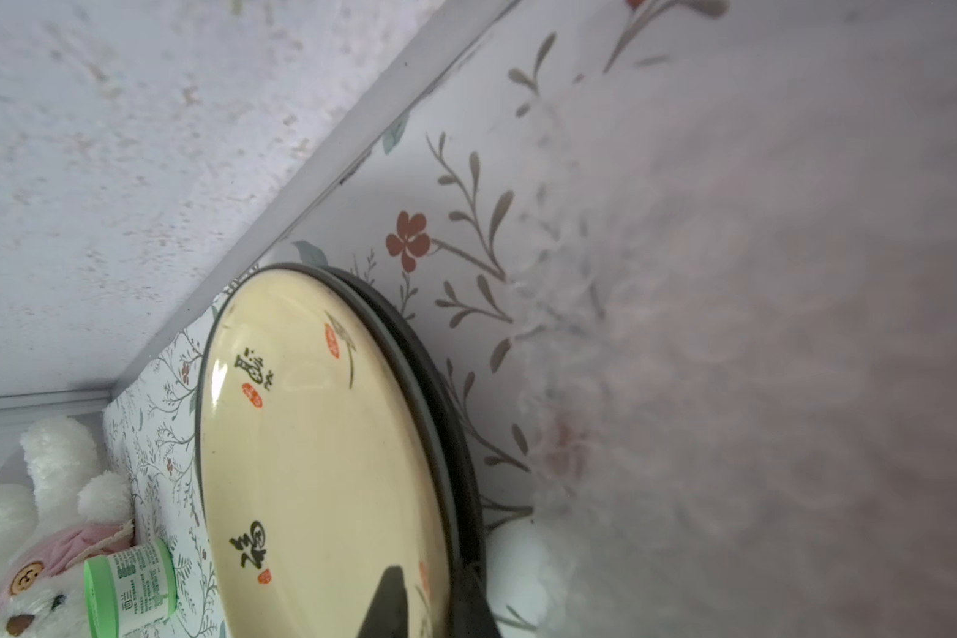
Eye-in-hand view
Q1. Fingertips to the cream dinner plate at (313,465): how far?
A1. 0.073 metres

